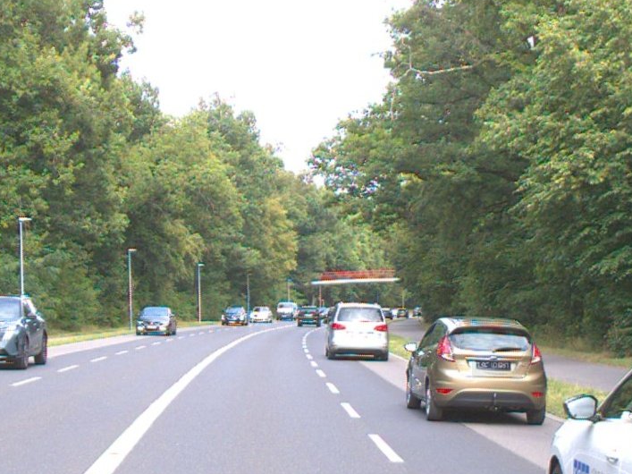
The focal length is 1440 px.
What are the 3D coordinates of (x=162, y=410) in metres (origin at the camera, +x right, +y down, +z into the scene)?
(-2.29, 2.47, 21.38)

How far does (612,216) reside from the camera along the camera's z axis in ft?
138

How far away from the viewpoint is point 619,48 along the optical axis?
1721 inches

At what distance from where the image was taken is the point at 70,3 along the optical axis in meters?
73.5

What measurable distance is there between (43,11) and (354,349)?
36.3 metres

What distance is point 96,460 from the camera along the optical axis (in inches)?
572

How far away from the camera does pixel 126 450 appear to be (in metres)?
15.7

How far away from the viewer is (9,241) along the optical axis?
7209cm

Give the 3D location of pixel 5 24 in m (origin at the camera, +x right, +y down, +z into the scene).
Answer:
(-15.12, -9.86, 70.06)

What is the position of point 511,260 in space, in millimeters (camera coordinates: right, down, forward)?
(9045, 1054, 67666)

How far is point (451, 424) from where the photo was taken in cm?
2002

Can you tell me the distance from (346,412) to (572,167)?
71.3 ft

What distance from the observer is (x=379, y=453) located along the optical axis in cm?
1581

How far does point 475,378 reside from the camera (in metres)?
19.6
